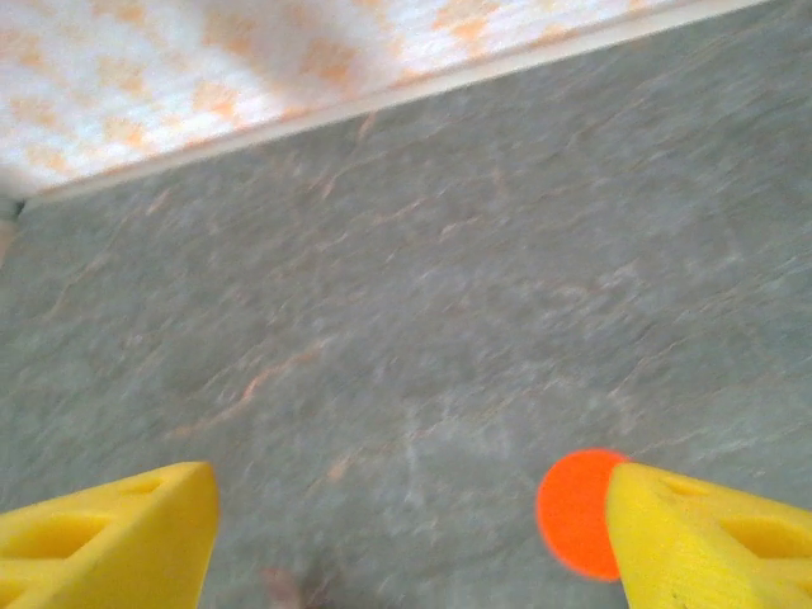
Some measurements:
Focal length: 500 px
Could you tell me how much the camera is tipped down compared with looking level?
~59 deg.
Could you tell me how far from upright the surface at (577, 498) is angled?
~87 deg.
